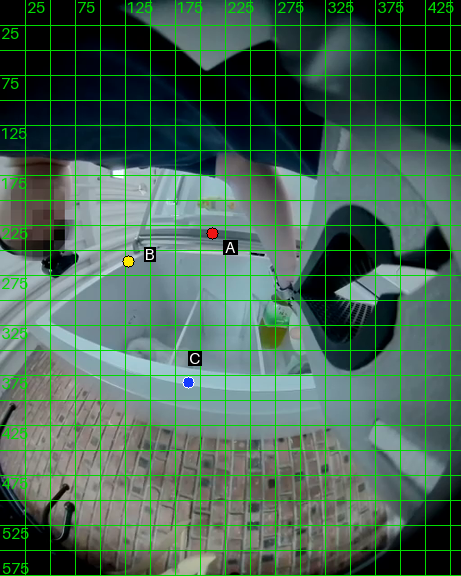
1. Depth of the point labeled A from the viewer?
44.8 centimetres
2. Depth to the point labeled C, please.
10.6 centimetres
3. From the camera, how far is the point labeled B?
37.7 centimetres
